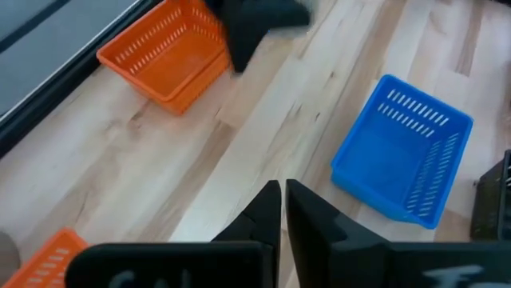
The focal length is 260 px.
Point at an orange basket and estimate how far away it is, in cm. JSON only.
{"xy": [168, 55], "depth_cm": 37.0}
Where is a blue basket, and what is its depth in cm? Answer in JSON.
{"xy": [398, 158], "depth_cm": 33.3}
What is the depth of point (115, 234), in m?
0.280
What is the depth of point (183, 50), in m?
0.374
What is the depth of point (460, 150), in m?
0.274
